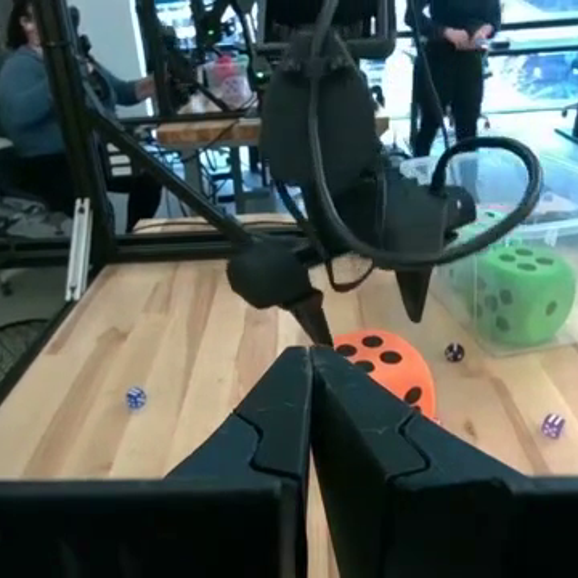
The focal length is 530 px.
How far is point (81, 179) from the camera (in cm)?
74.2
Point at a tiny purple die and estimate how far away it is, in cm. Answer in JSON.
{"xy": [553, 424], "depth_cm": 42.9}
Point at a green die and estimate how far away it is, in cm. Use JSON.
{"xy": [524, 275], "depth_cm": 48.7}
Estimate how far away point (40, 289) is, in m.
2.647
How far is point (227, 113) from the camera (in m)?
1.775
